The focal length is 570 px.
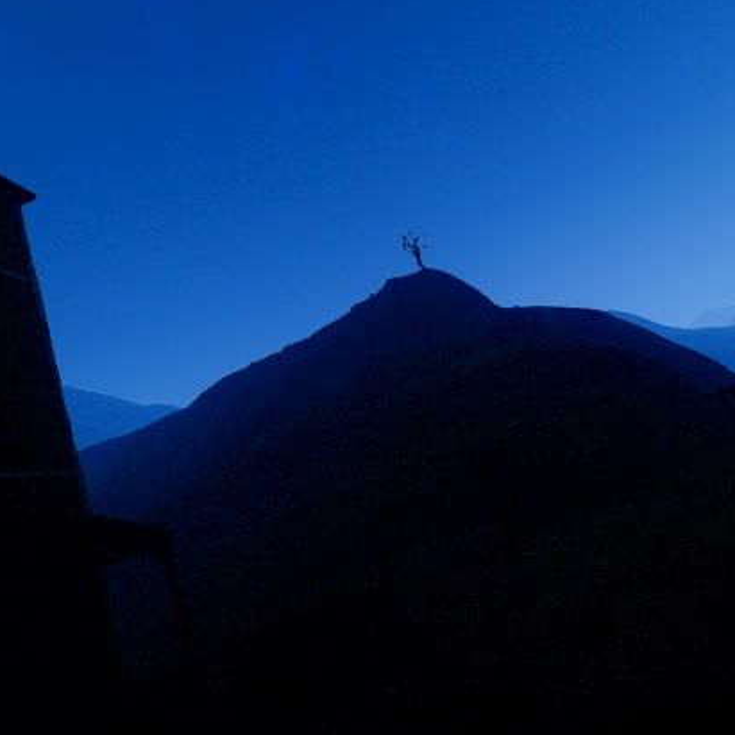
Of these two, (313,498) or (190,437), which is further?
(190,437)

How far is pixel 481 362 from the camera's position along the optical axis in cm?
2680

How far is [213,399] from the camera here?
5866cm

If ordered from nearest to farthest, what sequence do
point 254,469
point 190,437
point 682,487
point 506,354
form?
1. point 682,487
2. point 506,354
3. point 254,469
4. point 190,437

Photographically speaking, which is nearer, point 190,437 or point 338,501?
point 338,501

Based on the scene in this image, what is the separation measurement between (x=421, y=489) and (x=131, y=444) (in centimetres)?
5356

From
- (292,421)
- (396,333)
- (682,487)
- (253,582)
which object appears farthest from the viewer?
(396,333)

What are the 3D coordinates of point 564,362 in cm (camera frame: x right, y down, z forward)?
(867, -24, 2446)

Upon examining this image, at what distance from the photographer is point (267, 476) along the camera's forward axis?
3037 cm

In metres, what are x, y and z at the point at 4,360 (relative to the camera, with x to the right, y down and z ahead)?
(-6.30, -0.13, 10.67)

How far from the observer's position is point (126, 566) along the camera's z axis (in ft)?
95.4

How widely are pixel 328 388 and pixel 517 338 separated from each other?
16069 millimetres

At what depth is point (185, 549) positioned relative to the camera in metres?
26.9

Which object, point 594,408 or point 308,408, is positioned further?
point 308,408

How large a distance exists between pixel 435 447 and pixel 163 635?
1138 cm

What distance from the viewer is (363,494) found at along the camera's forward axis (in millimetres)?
20345

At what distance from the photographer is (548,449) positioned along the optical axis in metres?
18.6

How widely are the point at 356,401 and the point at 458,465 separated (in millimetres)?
15031

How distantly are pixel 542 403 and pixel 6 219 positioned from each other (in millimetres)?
18168

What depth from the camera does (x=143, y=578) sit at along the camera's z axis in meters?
26.9

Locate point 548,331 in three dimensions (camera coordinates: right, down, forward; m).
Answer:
(11.04, -2.19, 33.99)

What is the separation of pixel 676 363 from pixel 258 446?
92.5ft

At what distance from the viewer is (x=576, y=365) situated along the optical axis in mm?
24166
